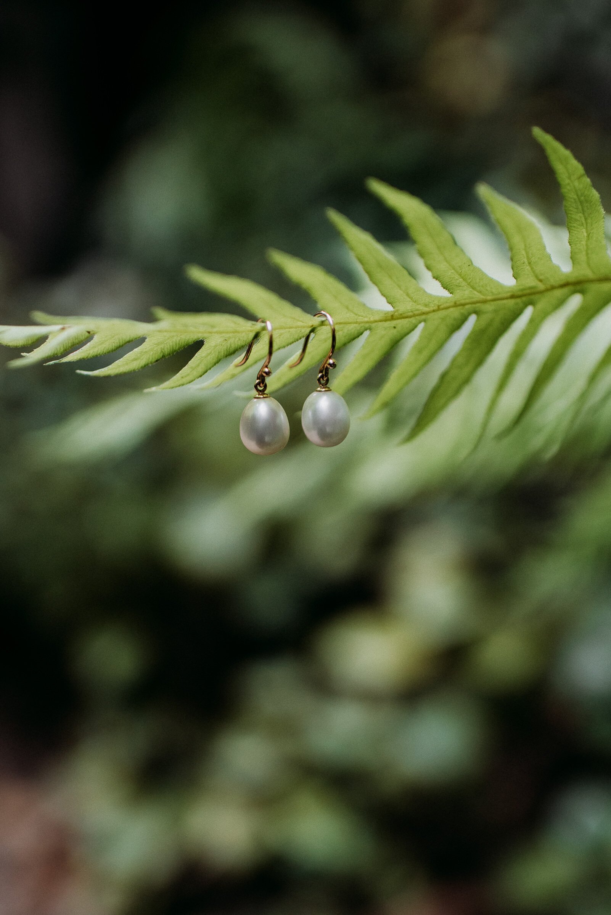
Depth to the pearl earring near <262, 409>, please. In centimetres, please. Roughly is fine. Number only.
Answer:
14
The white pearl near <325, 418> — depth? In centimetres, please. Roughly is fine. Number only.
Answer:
15
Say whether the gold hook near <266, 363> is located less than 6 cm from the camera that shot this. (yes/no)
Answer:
no
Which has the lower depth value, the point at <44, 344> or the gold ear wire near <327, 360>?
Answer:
point at <44, 344>
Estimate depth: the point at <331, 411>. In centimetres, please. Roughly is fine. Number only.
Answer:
15
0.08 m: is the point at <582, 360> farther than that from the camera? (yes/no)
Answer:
yes
